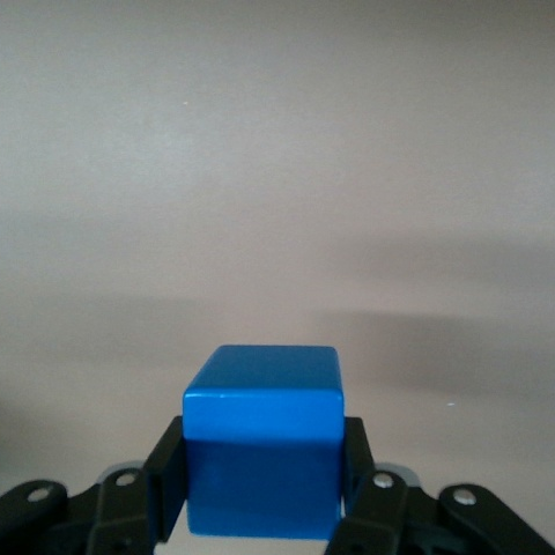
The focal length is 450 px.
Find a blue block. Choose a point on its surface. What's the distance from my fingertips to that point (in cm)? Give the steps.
Where the fingertips would meet: pixel (270, 442), depth ≈ 16.4 cm
Blue block: pixel (264, 442), depth ≈ 13.3 cm
Ahead = object depth − fingertip depth = 13.3 − 16.4 = -3.1 cm
Right of the fingertips ≈ 0.0 cm
Down from the fingertips ≈ -1.1 cm
Distance = √(ahead² + right² + down²) = √((-3.1)² + 0.0² + (-1.1)²) = 3.3 cm
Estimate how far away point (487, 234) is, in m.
0.307
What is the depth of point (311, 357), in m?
0.161
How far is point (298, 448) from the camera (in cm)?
13.3
